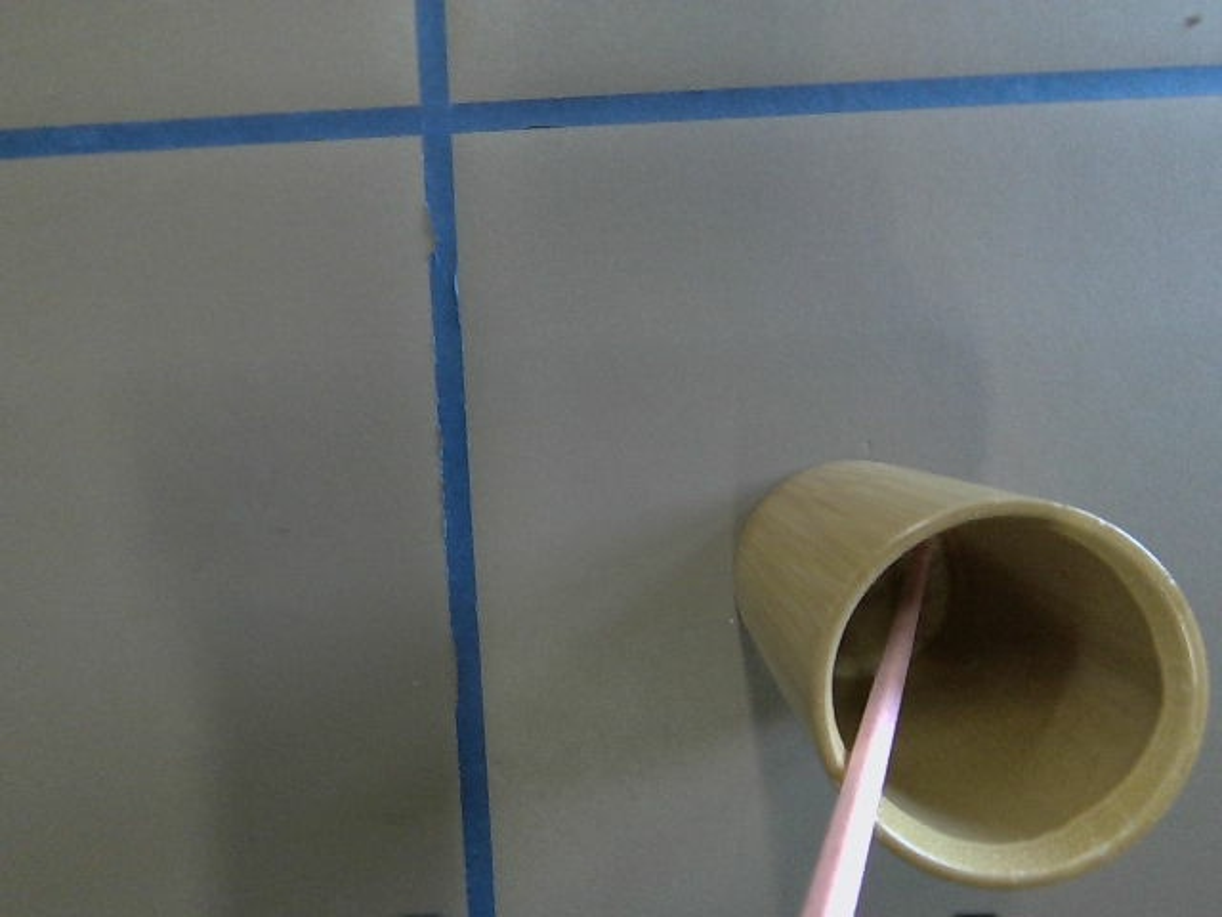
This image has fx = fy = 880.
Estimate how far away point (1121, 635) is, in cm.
20.2
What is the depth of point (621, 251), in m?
0.303
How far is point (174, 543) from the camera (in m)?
0.307
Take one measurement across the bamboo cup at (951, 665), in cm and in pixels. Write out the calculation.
True size ≈ 7.8 cm
Opposite edges: (817, 746), (1146, 551)
Size in the image = √((1146 − 817)² + (746 − 551)²) = 382 px
